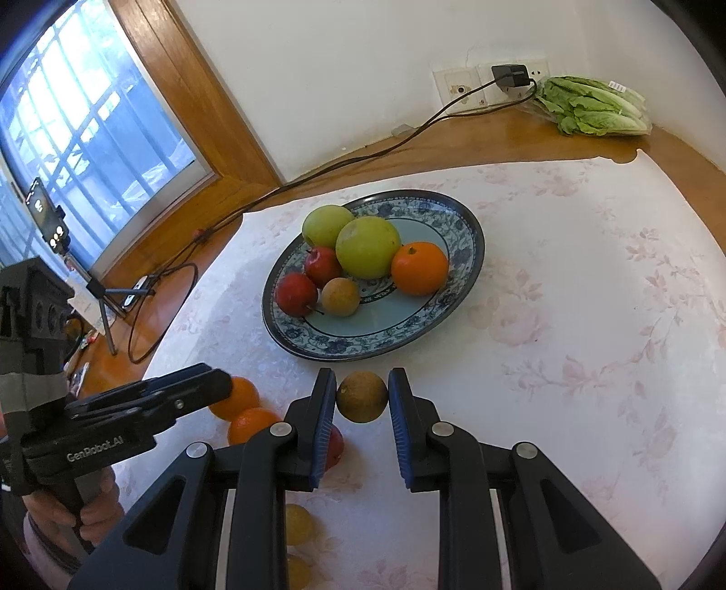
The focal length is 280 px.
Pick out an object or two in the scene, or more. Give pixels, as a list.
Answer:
- window (82,136)

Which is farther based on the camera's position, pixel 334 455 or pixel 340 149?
pixel 340 149

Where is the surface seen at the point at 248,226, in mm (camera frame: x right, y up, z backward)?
(-177, 121, -392)

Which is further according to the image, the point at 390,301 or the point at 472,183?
the point at 472,183

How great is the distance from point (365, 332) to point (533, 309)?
10.7 centimetres

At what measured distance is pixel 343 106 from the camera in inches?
15.49

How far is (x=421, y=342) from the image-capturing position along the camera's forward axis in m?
0.165

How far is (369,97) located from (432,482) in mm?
519

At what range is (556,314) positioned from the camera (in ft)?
0.452

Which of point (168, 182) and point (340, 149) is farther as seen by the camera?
point (168, 182)

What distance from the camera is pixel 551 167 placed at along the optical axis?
0.723 ft

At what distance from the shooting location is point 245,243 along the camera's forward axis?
0.354m

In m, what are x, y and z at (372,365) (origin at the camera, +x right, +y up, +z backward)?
(0.005, -0.036, -0.168)

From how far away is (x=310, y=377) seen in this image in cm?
17.8

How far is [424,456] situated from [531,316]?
0.116m

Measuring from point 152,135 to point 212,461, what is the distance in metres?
0.873

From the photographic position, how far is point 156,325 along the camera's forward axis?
350 mm

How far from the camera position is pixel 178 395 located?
123mm
